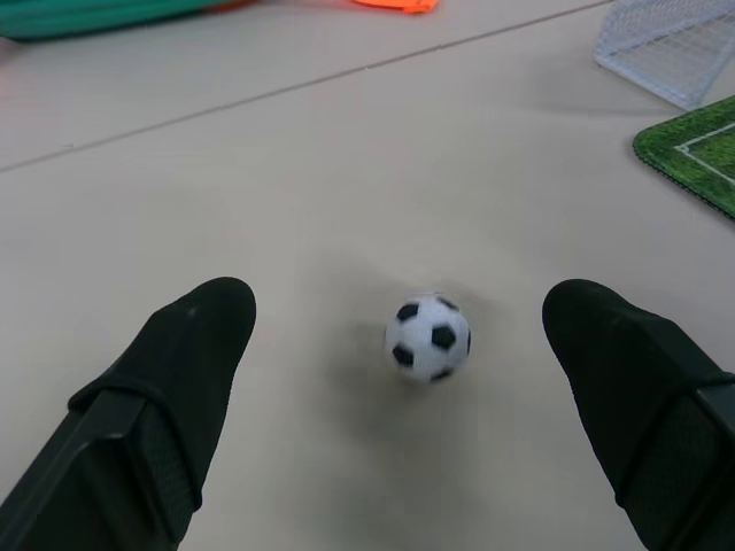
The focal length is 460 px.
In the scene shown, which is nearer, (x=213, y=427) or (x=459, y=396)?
(x=213, y=427)

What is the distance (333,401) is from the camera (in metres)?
0.12

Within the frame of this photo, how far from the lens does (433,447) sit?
0.11 m

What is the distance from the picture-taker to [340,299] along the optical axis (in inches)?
5.63

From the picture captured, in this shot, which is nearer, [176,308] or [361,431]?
[176,308]

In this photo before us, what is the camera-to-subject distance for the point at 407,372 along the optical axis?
0.396 ft

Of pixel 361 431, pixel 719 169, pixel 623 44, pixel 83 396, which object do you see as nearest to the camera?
pixel 83 396

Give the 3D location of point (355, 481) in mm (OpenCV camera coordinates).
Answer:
(-3, 48, 105)

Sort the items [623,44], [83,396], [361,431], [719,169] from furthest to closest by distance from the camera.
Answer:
[623,44], [719,169], [361,431], [83,396]

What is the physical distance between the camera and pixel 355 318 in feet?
0.45

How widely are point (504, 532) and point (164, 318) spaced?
0.08 meters

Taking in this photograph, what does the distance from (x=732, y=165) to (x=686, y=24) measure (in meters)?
0.14

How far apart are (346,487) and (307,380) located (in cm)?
3.0

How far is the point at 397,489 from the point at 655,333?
2.52 inches

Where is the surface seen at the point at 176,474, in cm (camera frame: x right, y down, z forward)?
(-2.8, 2.9, 6.6)

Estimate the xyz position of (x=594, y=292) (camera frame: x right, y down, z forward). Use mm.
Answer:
(45, 3, 90)

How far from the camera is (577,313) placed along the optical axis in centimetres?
9.1

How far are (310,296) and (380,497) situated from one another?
0.07 m

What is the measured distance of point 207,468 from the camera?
7.4 centimetres

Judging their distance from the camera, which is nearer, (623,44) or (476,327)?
(476,327)

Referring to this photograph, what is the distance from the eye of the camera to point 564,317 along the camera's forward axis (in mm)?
96

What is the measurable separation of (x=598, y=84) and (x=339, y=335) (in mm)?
187

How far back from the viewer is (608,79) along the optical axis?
222 mm
